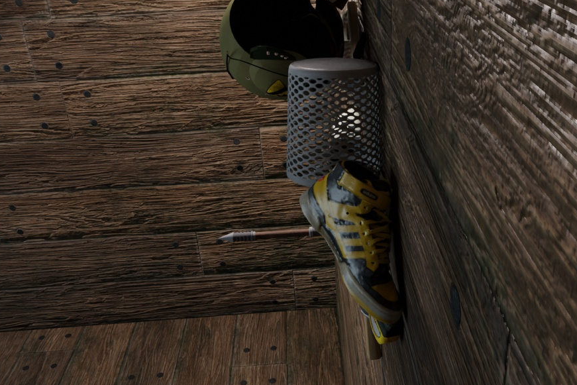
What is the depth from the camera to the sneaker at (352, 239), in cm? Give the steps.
Opposite edges: (319, 179), (401, 318)
Real size across the view ≈ 22.8 cm
Size in pixels = √((401 − 319)² + (318 − 179)²) = 161 px
Focal length ≈ 610 px
Depth = focal length × real size / size in pixels = 610 × 22.8 / 161 = 86.4 cm
